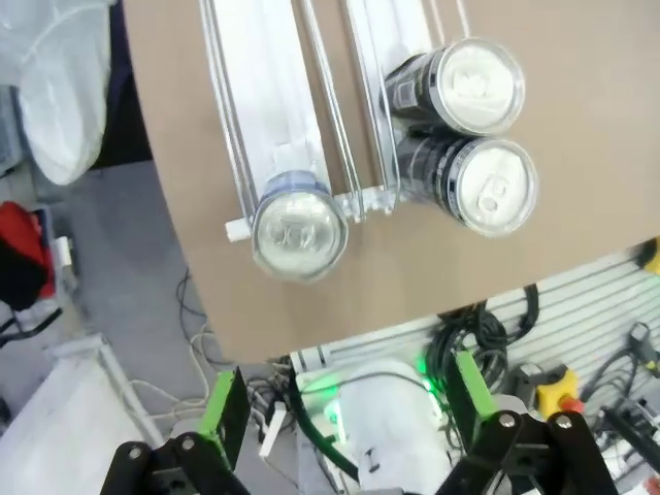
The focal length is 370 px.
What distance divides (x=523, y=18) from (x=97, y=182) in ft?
4.420

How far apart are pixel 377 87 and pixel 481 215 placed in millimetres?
166

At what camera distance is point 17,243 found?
93.6cm

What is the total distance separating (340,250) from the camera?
203 millimetres

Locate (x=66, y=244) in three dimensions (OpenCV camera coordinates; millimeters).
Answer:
(-933, -32, 1094)

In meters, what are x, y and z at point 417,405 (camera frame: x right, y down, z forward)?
(0.121, 0.214, 0.490)

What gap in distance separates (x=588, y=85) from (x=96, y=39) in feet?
2.780

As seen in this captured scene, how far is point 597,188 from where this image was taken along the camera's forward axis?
36.0 centimetres

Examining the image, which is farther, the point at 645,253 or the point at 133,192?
the point at 133,192

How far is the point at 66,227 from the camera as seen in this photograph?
3.884 ft

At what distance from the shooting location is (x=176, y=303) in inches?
51.73

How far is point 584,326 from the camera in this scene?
587mm

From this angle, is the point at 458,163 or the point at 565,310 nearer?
the point at 458,163

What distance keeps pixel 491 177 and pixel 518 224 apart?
0.111 feet

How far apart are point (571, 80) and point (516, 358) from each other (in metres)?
0.463

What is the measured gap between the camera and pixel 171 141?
0.306 meters

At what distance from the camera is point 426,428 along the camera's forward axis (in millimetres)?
464

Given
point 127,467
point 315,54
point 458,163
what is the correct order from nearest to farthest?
point 127,467 < point 458,163 < point 315,54

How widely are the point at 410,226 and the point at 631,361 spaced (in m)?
0.733

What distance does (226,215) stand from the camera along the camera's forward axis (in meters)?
0.332

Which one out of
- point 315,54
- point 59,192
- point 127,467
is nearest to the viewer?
point 127,467

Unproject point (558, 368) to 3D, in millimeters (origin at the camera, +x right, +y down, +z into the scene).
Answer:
(437, 221, 605)
